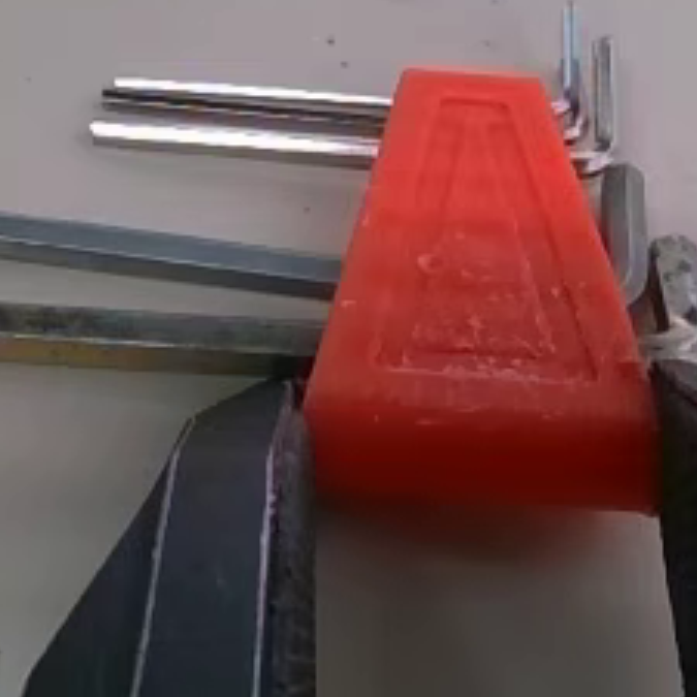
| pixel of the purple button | No purple button visible. |
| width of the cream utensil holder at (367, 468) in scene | Not in view. |
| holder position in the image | (484, 295) |
